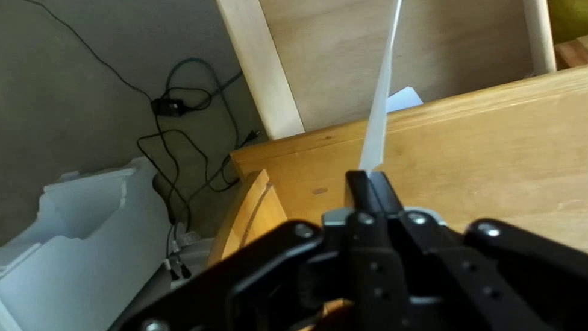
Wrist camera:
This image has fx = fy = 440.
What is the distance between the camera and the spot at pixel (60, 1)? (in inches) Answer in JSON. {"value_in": 56.7}
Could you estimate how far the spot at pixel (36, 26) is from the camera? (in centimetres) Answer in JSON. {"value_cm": 151.8}
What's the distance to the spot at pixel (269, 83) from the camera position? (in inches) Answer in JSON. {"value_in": 23.4}
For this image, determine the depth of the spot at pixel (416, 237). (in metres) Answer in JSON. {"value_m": 0.121}
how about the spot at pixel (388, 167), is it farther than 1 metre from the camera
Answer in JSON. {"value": false}
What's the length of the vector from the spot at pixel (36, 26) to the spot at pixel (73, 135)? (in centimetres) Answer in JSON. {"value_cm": 41.8}
